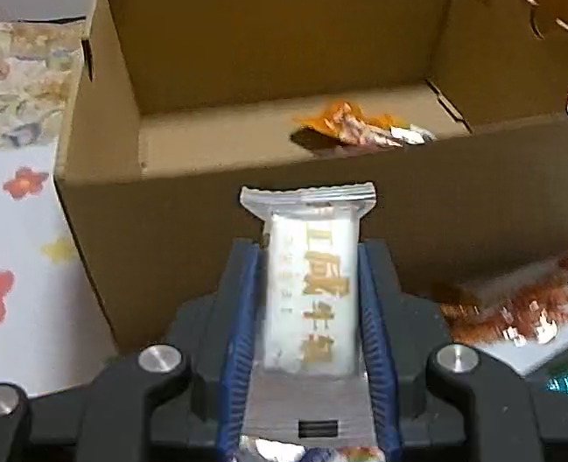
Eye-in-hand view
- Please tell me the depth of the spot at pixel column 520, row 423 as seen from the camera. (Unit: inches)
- 2.6 inches.
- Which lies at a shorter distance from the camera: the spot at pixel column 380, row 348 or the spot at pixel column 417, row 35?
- The spot at pixel column 380, row 348.
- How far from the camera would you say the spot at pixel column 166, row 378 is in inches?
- 3.2 inches.
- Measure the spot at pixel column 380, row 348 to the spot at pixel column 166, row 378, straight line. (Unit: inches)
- 1.4 inches.
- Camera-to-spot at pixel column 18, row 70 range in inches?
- 41.1 inches.
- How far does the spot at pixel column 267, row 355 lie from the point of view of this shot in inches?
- 4.4 inches.
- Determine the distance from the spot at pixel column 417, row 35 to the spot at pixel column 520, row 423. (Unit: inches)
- 16.9 inches.
